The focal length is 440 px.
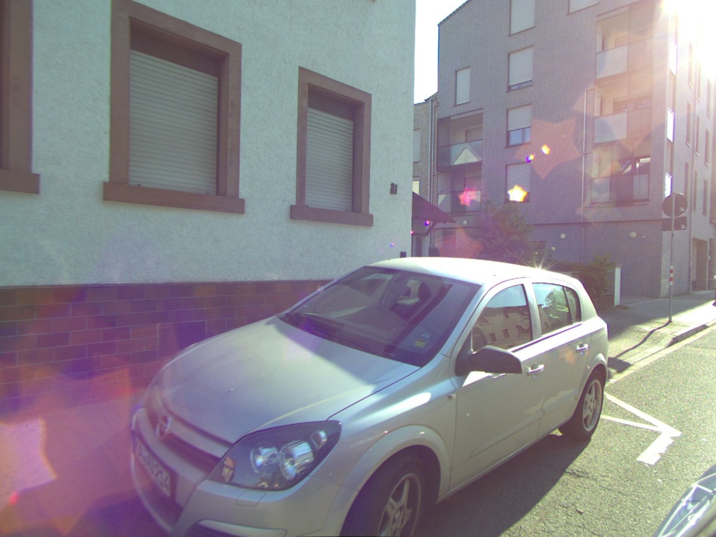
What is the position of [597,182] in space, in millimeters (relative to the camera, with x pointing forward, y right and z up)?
(21003, 11216, 3874)

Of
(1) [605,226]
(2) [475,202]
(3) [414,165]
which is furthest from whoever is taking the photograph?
(2) [475,202]

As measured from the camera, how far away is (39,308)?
12.0ft

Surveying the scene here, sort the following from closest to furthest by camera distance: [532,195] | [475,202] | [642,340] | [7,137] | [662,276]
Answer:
[7,137] < [642,340] < [662,276] < [532,195] < [475,202]

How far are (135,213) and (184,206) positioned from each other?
0.51m

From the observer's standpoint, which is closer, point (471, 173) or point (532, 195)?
point (532, 195)

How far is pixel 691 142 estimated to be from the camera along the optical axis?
22431 millimetres

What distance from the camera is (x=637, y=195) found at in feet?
64.4

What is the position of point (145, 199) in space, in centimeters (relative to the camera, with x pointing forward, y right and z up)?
(427, -206, 64)

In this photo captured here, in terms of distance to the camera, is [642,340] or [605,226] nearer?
[642,340]

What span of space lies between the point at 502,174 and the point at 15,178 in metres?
23.4

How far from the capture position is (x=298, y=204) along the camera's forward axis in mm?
5548

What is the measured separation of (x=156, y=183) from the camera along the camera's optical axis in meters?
4.52

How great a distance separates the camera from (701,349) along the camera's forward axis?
815 centimetres

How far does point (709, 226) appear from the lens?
2740 centimetres

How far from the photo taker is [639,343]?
8.50 m

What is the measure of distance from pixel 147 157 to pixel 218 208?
836mm

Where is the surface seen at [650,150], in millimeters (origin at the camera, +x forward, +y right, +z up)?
(21062, 13723, 5337)

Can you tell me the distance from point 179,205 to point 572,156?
69.9ft

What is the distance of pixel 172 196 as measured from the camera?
4.44 m

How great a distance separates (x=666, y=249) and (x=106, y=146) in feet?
70.5

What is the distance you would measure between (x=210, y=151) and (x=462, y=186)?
24787 millimetres

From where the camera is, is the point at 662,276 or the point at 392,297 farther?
the point at 662,276
